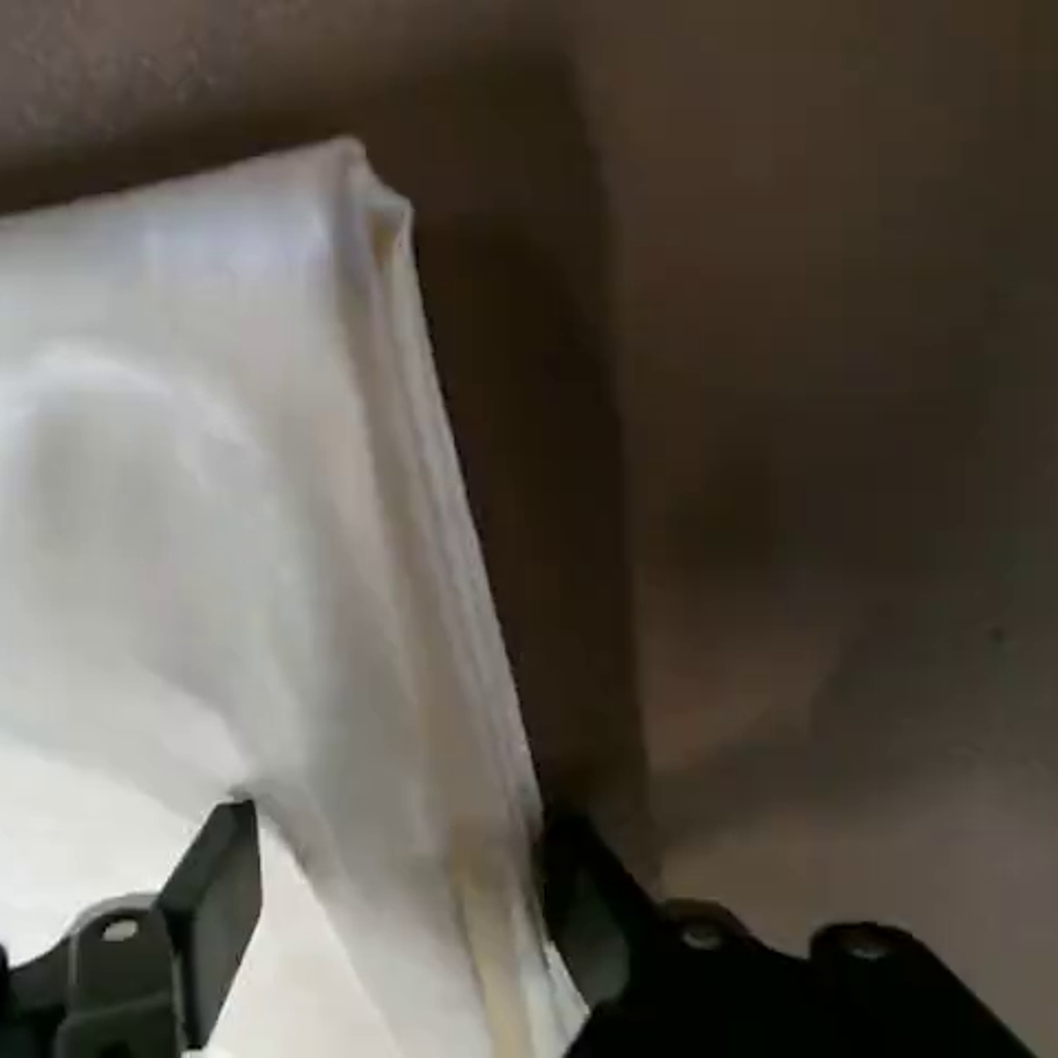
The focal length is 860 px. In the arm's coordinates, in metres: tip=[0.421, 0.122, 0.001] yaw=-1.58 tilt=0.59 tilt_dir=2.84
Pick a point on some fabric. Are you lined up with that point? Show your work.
Fabric: pixel (113, 549)
Spot straight below the gripper: (410, 831)
Error right in the image ~ -0.034 m
Error up in the image ~ 0.070 m
Image right, in the arm's axes = (cos(yaw), sin(yaw)) = (cos(-1.58), sin(-1.58)) = (-0.009, -1.000)
Image up, in the arm's axes = (-sin(yaw), cos(yaw)) = (1.000, -0.009)
Move = error right * image right + error up * image up = -0.034 * (-0.009, -1.000) + 0.070 * (1.000, -0.009) = (0.070, 0.033) m
New position = tip + move = (0.421, 0.122) + (0.070, 0.033) = (0.491, 0.155) m
Length of the move = sqrt(0.070**2 + 0.033**2) = 0.077 m
Lined up (within 0.02 m)? 0.077 >= 0.02, so no
